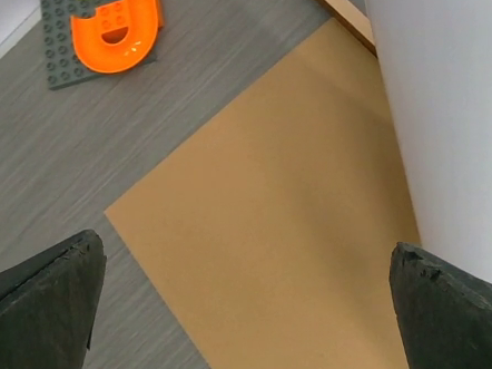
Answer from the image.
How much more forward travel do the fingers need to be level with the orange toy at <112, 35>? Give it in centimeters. 36.8 centimeters
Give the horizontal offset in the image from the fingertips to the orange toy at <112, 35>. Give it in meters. 0.146 meters left
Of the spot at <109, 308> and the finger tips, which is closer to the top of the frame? the finger tips
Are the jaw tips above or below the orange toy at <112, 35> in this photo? below
